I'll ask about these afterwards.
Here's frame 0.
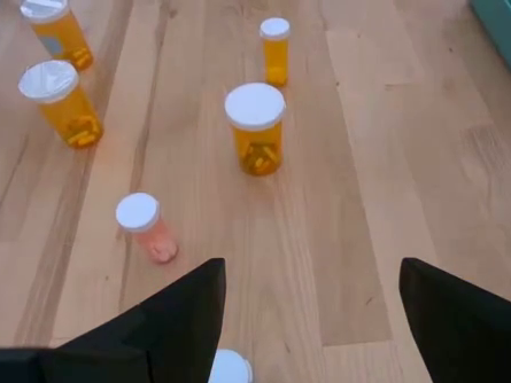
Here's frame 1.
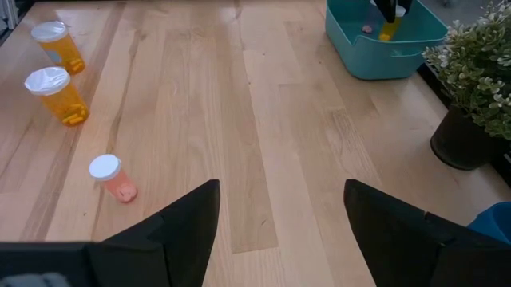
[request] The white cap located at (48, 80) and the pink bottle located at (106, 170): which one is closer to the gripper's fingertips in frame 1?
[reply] the pink bottle
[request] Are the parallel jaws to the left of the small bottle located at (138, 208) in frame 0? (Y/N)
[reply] N
